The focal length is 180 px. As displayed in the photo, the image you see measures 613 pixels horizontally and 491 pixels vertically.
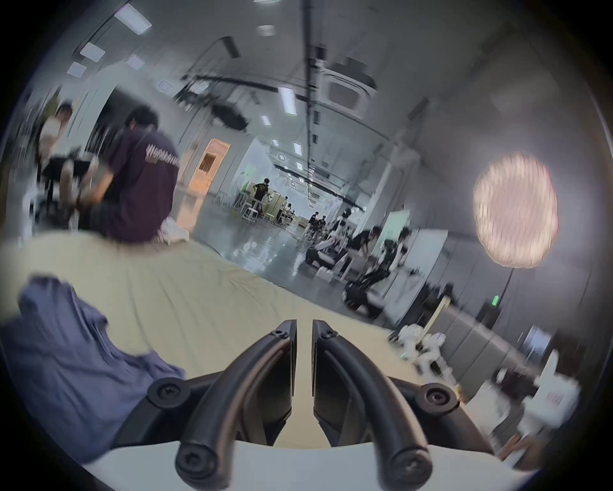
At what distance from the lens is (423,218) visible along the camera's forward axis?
453.6 cm

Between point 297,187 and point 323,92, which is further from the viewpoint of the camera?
point 297,187

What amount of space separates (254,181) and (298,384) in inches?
253.61

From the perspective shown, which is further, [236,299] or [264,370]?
[236,299]

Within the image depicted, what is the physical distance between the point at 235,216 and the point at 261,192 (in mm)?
1534

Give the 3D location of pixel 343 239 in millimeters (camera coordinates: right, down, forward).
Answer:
(827, -149, 4096)

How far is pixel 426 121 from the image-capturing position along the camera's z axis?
2589mm

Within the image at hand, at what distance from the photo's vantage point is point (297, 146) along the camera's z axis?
5.88 m

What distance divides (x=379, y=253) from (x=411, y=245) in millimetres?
1030

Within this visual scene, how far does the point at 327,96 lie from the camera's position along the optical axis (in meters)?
2.75

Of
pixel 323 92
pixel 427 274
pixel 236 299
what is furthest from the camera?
pixel 323 92

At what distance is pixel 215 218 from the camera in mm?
3355

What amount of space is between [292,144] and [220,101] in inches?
123.67

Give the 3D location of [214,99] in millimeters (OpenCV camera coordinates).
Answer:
(-3244, -5134, 4412)

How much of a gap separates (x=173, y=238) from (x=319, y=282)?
9.626 feet

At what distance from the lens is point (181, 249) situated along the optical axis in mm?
682

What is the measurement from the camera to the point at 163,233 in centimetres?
69.2

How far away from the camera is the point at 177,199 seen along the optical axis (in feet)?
9.78

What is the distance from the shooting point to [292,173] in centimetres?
612.0

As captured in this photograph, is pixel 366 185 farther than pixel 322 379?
Yes

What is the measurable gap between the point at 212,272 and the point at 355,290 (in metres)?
2.36

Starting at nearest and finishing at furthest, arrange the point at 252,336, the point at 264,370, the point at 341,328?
the point at 264,370 < the point at 252,336 < the point at 341,328

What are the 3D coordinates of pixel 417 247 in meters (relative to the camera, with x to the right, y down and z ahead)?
(2.118, 0.035, 3.063)
